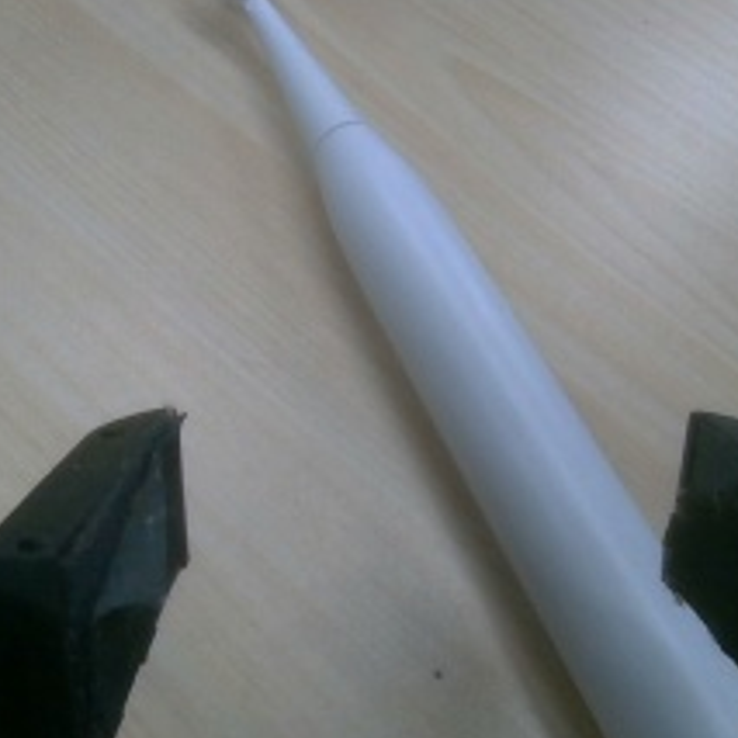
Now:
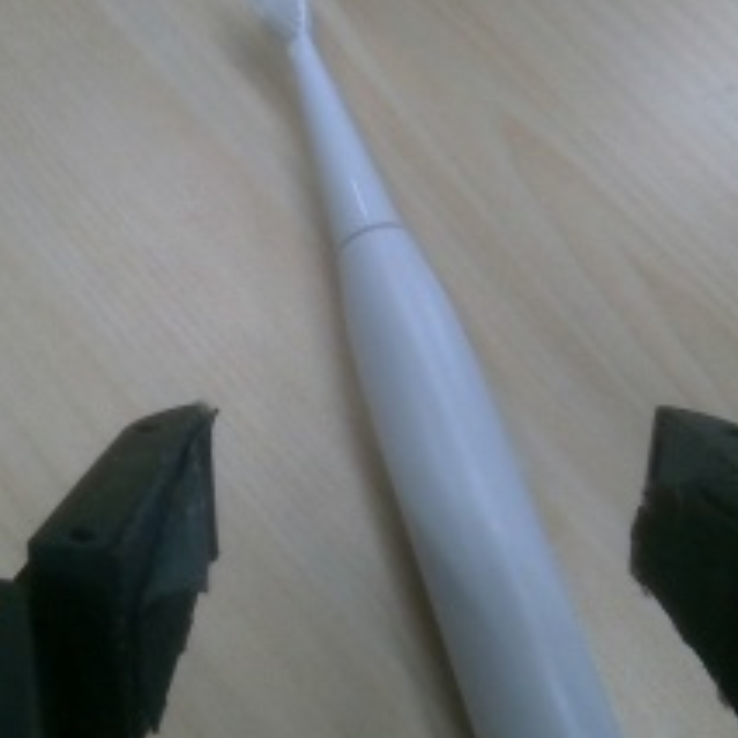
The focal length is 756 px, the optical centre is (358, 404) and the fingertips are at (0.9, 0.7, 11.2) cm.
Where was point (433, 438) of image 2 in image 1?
[428, 293]
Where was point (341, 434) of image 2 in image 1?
[339, 321]
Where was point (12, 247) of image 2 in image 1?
[4, 189]
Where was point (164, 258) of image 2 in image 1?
[149, 186]
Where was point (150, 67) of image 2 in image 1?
[120, 39]
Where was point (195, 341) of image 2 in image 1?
[186, 252]
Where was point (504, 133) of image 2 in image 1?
[448, 69]
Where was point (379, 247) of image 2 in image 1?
[350, 140]
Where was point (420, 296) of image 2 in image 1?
[395, 175]
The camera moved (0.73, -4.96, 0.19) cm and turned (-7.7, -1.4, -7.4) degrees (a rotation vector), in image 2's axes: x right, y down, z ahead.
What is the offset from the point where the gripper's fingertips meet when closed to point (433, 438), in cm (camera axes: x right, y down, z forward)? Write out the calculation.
Same point in image 1: (428, 293)
Lens distortion: small
With the camera's turn undone = (428, 293) rotated by (7.7, 1.4, 7.4) degrees = (470, 198)
Shift in y = 198 − 438 = -240 px
Pixels from centre = 198 − 404 = -206 px
Depth = (focal length × move down − pixels from centre × move ahead) / shift = (756 × (-4.96) − (-206) × 0.19) / (-240) = (-3749.76 − (-39.14)) / (-240) = -3710.62 / (-240) = 15.5 cm
Right of the camera = (x − centre x) × depth / focal length = (433 − 358) × 15.5 / 756 = 1.5 cm
Down from the camera = (y − centre y) × depth / focal length = (438 − 404) × 15.5 / 756 = 0.7 cm
From the fingertips = (right, down, depth) − fingertips = (1.5, 0.7, 15.5) − (0.9, 0.7, 11.2) = (0.6, 0.0, 4.3) cm
Would the fingertips close on that exact spot? no
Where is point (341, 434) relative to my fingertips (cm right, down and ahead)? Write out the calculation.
Same point in image 1: (339, 321)
Lens distortion: small
With the camera's turn undone = (339, 321) rotated by (7.7, 1.4, 7.4) degrees = (375, 216)
Shift in y = 216 − 434 = -218 px
Pixels from centre = 216 − 404 = -188 px
Depth = (focal length × move down − pixels from centre × move ahead) / shift = (756 × (-4.96) − (-188) × 0.19) / (-218) = (-3749.76 − (-35.72)) / (-218) = -3714.04 / (-218) = 17.0 cm
Right of the camera = (x − centre x) × depth / focal length = (341 − 358) × 17.0 / 756 = -0.4 cm
Down from the camera = (y − centre y) × depth / focal length = (434 − 404) × 17.0 / 756 = 0.7 cm
From the fingertips = (right, down, depth) − fingertips = (-0.4, 0.7, 17.0) − (0.9, 0.7, 11.2) = (-1.3, 0.0, 5.8) cm
Would the fingertips close on that exact spot? no
